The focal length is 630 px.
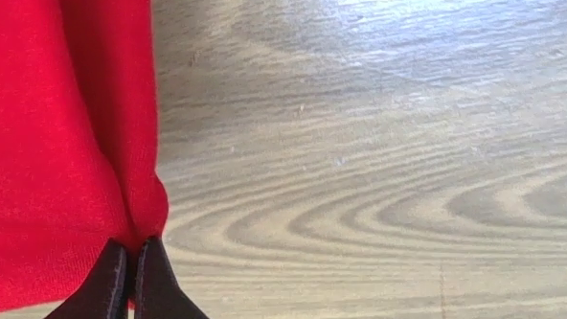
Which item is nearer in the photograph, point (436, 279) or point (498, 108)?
point (498, 108)

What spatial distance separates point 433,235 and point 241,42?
0.289ft

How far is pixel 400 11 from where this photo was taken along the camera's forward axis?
16.4 cm

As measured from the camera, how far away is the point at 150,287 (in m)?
0.105

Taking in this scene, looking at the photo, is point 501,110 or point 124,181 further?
point 501,110

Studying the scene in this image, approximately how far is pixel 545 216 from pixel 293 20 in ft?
0.327

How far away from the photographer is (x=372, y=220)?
202mm

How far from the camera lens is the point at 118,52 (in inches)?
6.02

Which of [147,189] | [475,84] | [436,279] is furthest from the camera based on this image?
[436,279]

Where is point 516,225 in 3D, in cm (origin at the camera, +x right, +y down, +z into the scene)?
(6.8, 2.0, 20.5)

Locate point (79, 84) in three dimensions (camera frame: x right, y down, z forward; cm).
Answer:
(-5.3, -2.0, 15.6)

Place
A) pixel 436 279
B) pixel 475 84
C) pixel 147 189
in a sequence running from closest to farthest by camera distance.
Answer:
1. pixel 147 189
2. pixel 475 84
3. pixel 436 279

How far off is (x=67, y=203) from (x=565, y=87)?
13.7cm

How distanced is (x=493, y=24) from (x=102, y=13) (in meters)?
0.097

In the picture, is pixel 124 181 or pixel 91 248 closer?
pixel 124 181

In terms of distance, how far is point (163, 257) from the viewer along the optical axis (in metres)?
0.127

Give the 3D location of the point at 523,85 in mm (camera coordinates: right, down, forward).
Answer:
(61, -19, 178)

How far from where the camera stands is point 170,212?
195 mm

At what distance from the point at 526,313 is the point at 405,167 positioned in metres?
0.076

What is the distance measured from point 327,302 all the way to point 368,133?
68mm

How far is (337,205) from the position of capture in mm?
197

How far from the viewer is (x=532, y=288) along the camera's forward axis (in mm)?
221

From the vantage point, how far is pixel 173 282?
111 mm
